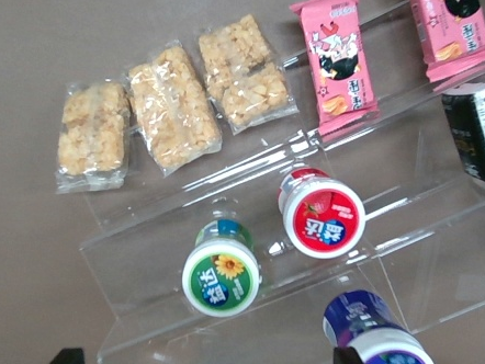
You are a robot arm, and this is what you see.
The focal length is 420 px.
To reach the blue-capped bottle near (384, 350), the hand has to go right.
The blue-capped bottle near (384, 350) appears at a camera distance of 24.2 centimetres.
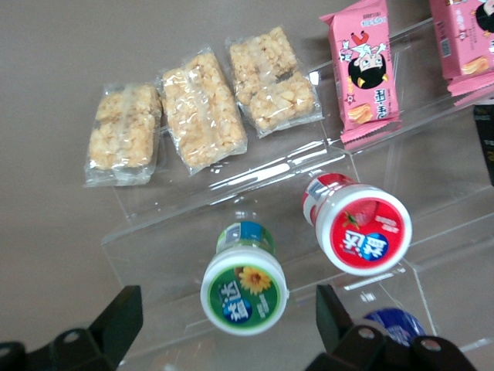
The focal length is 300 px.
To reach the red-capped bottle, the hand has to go right.
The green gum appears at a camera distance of 18.5 centimetres.
